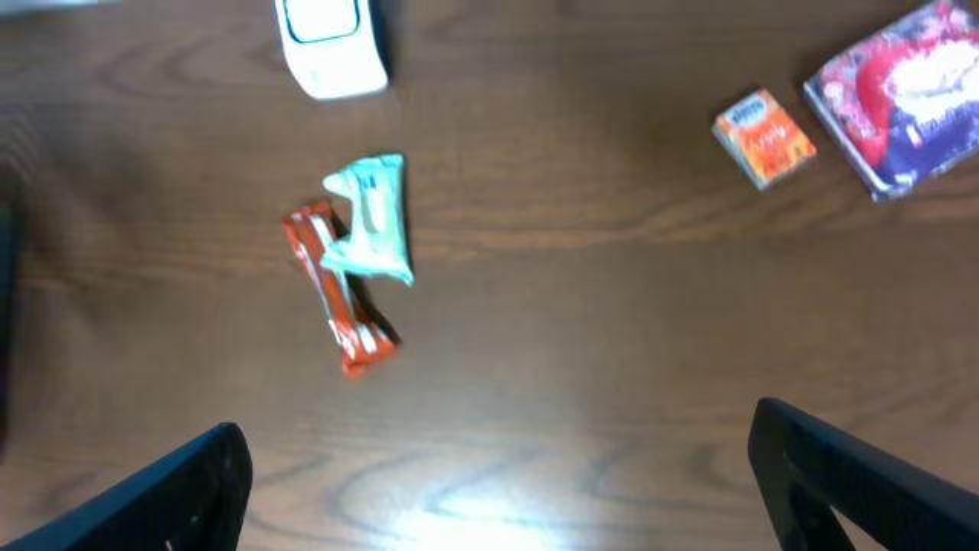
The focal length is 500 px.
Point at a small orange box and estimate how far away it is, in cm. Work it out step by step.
Pixel: (765, 140)
Opposite edges: (735, 105), (791, 173)
Apparent size = √((791 − 735)² + (173 − 105)²) = 88 px
True size ≈ 7.8 cm
Depth = focal length × true size / apparent size = 500 × 7.8 / 88 = 44.3 cm
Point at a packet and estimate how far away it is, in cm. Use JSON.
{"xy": [370, 222], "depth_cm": 45.7}
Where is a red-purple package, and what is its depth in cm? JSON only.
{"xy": [910, 92], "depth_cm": 39.3}
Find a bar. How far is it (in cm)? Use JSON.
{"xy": [340, 299], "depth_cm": 45.2}
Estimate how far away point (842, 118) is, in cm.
41.3
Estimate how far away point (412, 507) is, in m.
0.450
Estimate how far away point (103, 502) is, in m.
0.061
